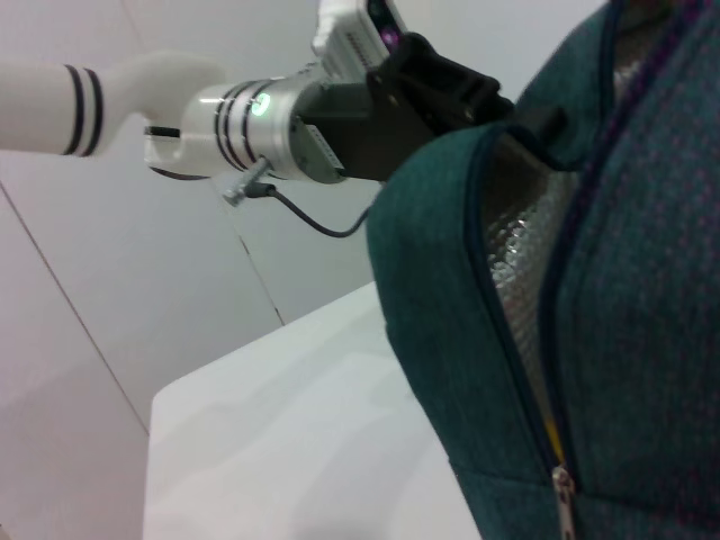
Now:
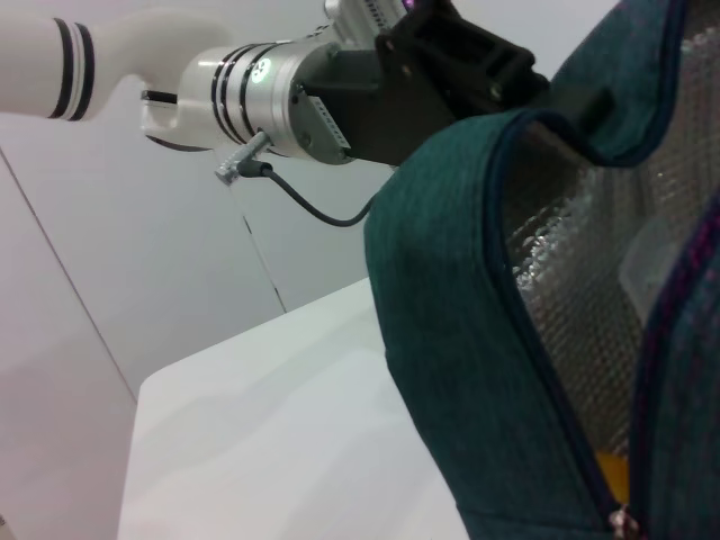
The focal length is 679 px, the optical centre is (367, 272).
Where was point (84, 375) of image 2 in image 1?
[92, 401]
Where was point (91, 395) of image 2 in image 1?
[99, 421]
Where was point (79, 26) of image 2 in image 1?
[88, 71]
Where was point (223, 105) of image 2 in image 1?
[226, 136]
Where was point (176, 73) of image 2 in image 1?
[177, 110]
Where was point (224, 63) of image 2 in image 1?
[225, 99]
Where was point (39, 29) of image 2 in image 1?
[52, 76]
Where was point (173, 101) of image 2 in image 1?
[176, 135]
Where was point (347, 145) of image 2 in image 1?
[340, 166]
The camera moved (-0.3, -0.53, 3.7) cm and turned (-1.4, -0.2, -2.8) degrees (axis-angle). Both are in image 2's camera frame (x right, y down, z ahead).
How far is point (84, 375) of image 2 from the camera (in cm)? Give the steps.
Match in image 1: (92, 401)
Lens distortion: small
Without the rotation = (92, 401) rotated by (1.4, 0.2, 2.8) degrees = (90, 370)
Disparity in x = 90 - 84 = 6 px, too small to triangulate
Estimated depth ≈ 139.9 cm
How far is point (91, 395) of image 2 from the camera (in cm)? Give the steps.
Match in image 1: (99, 421)
Lens distortion: small
Without the rotation = (99, 421) rotated by (1.4, 0.2, 2.8) degrees = (97, 390)
Disparity in x = 97 - 91 = 6 px, too small to triangulate
Estimated depth ≈ 141.5 cm
